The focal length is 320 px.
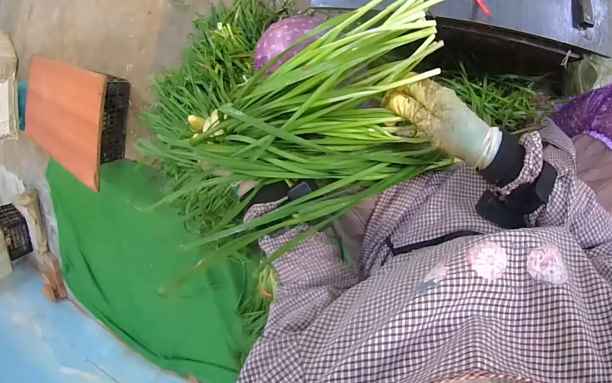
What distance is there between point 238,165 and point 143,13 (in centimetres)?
96.3

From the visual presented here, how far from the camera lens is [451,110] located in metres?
0.298

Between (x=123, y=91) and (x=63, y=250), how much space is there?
42.56 inches

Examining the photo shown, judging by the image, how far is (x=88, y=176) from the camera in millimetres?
821

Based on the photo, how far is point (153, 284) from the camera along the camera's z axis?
120.8cm

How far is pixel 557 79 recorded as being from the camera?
0.585 meters

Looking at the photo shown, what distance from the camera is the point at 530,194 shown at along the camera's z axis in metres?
0.283

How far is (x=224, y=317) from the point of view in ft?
3.765

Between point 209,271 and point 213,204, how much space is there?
1.491 ft

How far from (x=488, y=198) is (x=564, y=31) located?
1.214ft

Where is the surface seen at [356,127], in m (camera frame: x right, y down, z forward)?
(0.058, -0.073, 0.358)

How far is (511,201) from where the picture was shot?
311 millimetres

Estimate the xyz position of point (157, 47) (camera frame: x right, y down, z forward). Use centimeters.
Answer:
(-53.9, -48.6, 94.9)

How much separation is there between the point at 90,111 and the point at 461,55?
3.339 feet

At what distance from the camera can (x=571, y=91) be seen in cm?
51.5

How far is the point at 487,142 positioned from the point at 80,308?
7.106 feet

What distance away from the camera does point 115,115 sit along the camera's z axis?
1.015 meters

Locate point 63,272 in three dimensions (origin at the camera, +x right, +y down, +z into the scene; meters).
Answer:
(-1.451, 0.530, 1.438)
